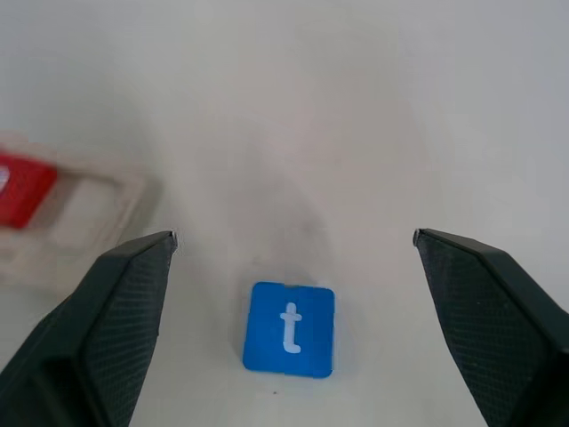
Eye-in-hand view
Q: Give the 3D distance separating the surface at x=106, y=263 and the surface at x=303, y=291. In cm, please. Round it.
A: 8 cm
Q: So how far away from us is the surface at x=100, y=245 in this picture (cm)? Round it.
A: 15 cm
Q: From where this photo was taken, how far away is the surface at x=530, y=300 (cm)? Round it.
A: 6 cm
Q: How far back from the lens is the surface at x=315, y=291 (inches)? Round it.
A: 5 in
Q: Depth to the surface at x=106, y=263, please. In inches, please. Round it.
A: 3 in
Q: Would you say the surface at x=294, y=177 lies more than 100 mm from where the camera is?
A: Yep
